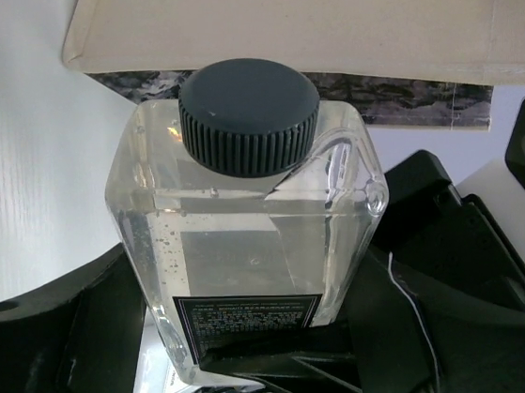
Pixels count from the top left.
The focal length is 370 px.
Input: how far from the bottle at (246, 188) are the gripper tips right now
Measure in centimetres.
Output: 6.0 centimetres from the fingertips.
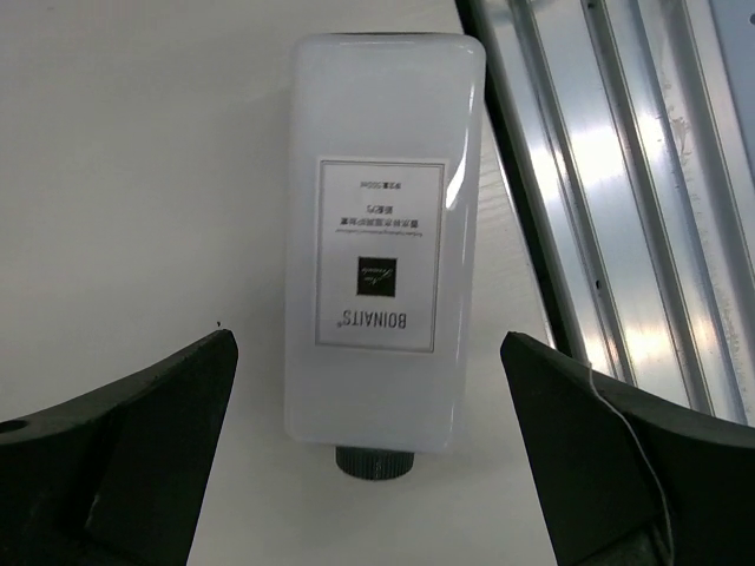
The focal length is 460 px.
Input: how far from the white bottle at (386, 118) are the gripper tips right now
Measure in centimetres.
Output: 8.2 centimetres from the fingertips.
